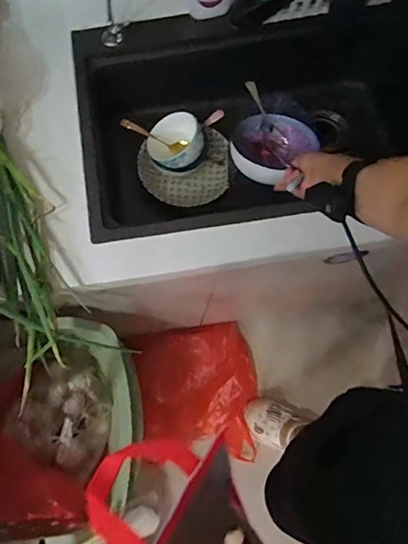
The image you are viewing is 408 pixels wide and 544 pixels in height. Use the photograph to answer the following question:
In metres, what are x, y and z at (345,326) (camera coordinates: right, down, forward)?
(0.427, 0.149, 1.542)

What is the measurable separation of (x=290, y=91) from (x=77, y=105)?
495 mm

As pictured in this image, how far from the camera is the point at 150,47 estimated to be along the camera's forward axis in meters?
0.847

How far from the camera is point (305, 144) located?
924mm

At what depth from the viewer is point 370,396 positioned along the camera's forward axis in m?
0.873

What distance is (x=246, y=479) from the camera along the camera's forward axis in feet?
4.641

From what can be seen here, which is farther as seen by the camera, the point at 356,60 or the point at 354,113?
the point at 354,113

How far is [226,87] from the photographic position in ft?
3.163

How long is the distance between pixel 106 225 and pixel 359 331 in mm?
1065

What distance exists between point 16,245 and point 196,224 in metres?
0.292

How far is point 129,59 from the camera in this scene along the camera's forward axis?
2.812ft

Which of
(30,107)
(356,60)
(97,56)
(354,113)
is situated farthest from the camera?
(354,113)

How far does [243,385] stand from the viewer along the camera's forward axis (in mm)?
1448

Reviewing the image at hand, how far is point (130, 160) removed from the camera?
0.890 m

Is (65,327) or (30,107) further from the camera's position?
(65,327)

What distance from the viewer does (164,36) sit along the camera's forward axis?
0.848m

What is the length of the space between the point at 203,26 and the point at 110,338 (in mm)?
676

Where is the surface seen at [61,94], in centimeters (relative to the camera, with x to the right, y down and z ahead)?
(-27.1, -33.9, 77.8)

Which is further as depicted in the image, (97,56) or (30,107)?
(97,56)

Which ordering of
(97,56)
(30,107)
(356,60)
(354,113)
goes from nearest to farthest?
1. (30,107)
2. (97,56)
3. (356,60)
4. (354,113)

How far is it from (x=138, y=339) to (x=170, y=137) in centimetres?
65.9

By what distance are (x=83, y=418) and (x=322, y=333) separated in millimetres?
882

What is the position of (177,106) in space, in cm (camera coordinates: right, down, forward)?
(-6.6, -39.5, 101.0)
